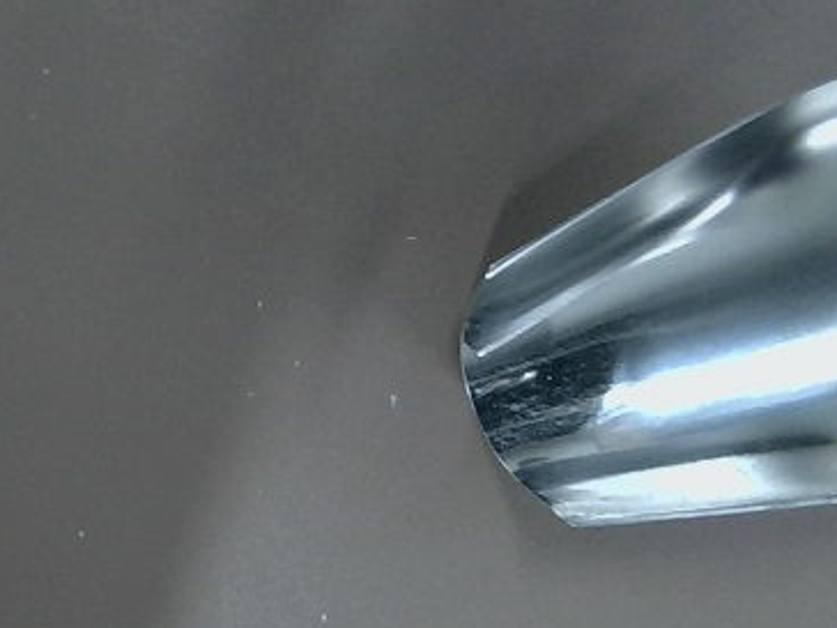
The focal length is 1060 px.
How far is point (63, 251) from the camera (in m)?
0.286
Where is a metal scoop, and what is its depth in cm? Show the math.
Location: (773, 364)
Edge pixels: (742, 123), (781, 508)
Apparent size = √((781 - 742)² + (508 - 123)²) = 387 px
Actual size ≈ 9.7 cm
Distance = focal length · actual size / apparent size = 1060 · 9.7 / 387 = 26.6 cm
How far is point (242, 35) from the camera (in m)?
0.278
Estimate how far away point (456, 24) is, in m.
0.275
